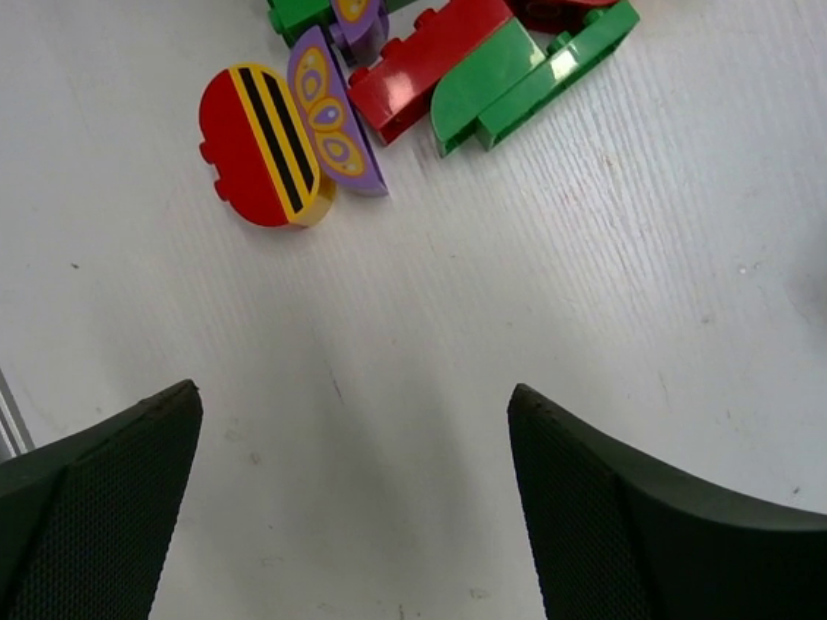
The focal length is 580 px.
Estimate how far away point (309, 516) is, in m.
0.269
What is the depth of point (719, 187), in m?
0.229
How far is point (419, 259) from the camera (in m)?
0.248
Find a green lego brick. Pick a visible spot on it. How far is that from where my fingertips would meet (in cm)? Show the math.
Where the fingertips would meet: pixel (352, 397), depth: about 14.9 cm
Green lego brick: pixel (508, 57), depth: about 20.4 cm
Ahead = object depth - fingertip depth = 20.4 - 14.9 = 5.5 cm
Right of the fingertips: about 5.3 cm
Down from the fingertips: about -11.5 cm
Total distance = sqrt(ahead^2 + right^2 + down^2) = sqrt(5.5^2 + 5.3^2 + (-11.5)^2) = 13.8 cm
